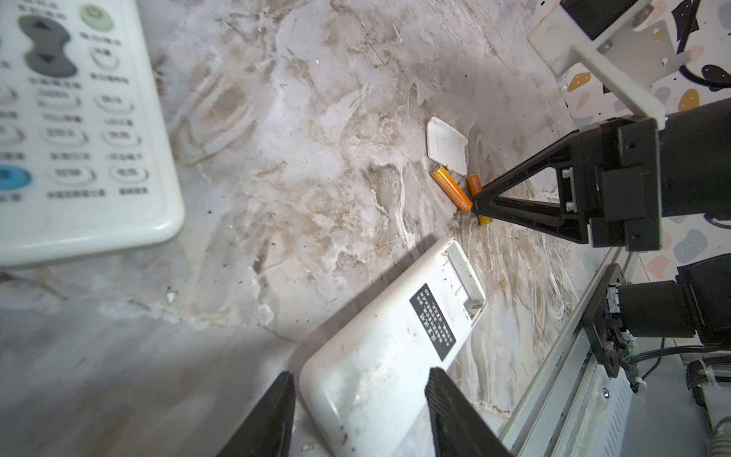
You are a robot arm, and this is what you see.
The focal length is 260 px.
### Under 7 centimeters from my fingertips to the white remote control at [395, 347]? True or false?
true

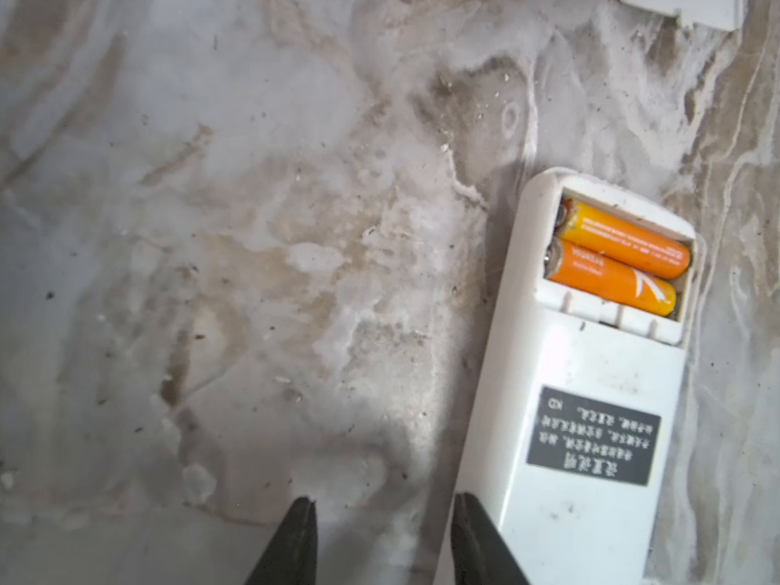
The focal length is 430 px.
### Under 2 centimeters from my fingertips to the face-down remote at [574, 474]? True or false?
false

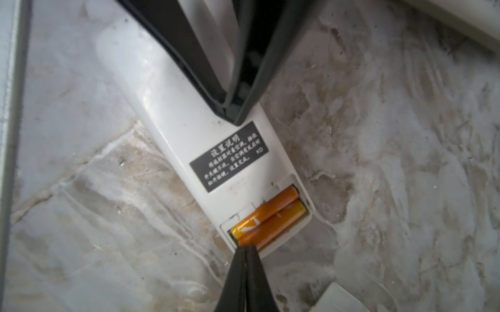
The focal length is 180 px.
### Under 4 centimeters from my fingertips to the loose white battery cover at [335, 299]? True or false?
false

